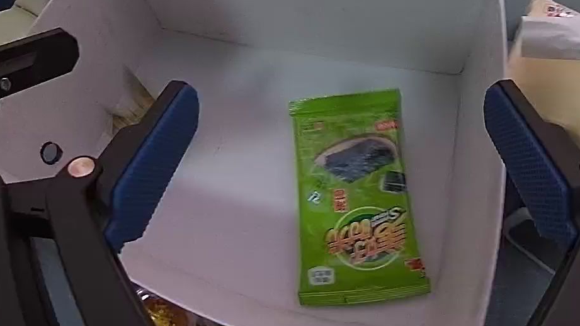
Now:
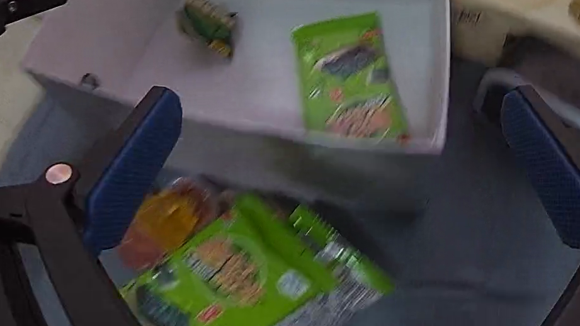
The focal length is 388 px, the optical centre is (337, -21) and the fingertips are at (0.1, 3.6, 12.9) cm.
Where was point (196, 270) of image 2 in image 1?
out of view
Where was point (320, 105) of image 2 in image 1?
[321, 212]
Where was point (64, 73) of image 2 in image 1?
[19, 149]
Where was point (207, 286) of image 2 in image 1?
out of view
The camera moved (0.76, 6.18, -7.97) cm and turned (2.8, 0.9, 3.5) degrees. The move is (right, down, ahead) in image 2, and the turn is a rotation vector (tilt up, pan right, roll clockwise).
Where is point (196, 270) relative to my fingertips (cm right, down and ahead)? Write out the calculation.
Match in image 1: out of view, so can't triangulate
Depth by eye ≈ 16.4 cm
Right of the camera ≈ -8.0 cm
Down from the camera ≈ 16.7 cm
From the fingertips = (right, down, depth) − fingertips = (-8.0, 16.7, 16.4) − (0.1, 3.6, 12.9) = (-8.1, 13.1, 3.5) cm
Between the fingers? no
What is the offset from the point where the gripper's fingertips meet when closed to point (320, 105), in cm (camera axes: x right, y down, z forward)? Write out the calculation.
Match in image 1: (321, 212)
Lens distortion: too large to triangulate
Depth by eye ≈ 28.5 cm
Right of the camera ≈ -1.3 cm
Down from the camera ≈ 9.6 cm
From the fingertips = (right, down, depth) − fingertips = (-1.3, 9.6, 28.5) − (0.1, 3.6, 12.9) = (-1.4, 6.0, 15.6) cm
Between the fingers? no
